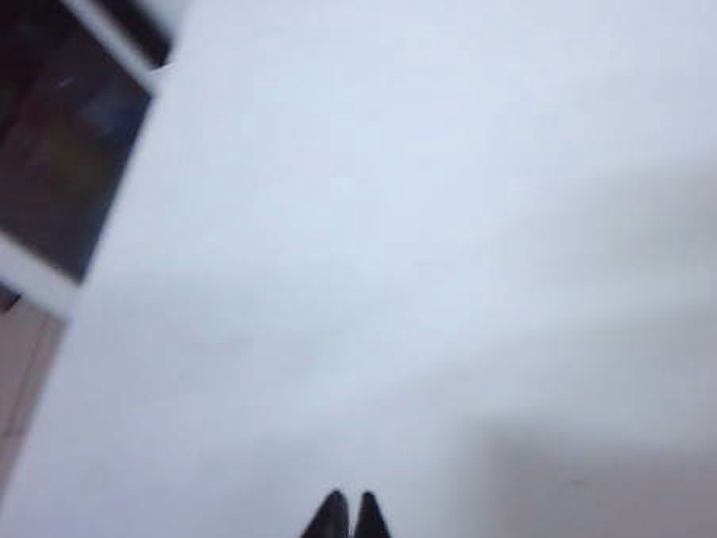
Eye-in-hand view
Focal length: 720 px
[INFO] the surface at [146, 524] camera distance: 15.8 centimetres.
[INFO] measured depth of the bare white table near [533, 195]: 15.8 centimetres.
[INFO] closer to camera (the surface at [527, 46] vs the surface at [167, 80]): The surface at [527, 46].
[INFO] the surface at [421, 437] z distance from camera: 13.5 centimetres.
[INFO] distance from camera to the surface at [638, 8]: 17.3 centimetres.
